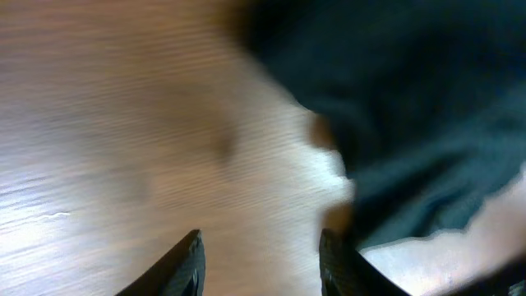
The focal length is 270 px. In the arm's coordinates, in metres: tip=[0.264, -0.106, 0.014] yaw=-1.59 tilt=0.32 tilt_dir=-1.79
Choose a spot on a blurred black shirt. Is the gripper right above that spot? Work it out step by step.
Blurred black shirt: pixel (411, 108)
Spot straight below the gripper: (242, 194)
Error right in the image ~ 0.082 m
Error up in the image ~ 0.032 m
Image right, in the arm's axes = (cos(yaw), sin(yaw)) = (cos(-1.59), sin(-1.59)) = (-0.019, -1.000)
Image up, in the arm's axes = (-sin(yaw), cos(yaw)) = (1.000, -0.019)
Move = error right * image right + error up * image up = 0.082 * (-0.019, -1.000) + 0.032 * (1.000, -0.019) = (0.030, -0.083) m
New position = tip + move = (0.264, -0.106) + (0.030, -0.083) = (0.294, -0.189) m
Distance to move = sqrt(0.030**2 + (-0.083)**2) = 0.088 m
Lined up (within 0.02 m)? 0.088 >= 0.02, so no
